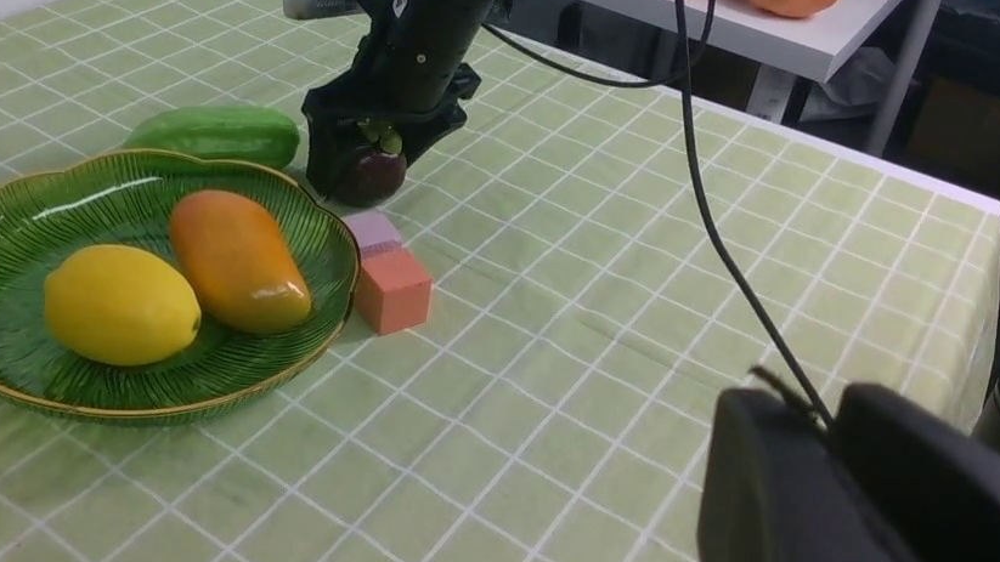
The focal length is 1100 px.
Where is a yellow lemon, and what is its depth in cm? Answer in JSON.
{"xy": [124, 314], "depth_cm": 56.9}
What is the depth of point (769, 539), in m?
0.090
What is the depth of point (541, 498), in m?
0.552
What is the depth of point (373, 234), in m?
0.667
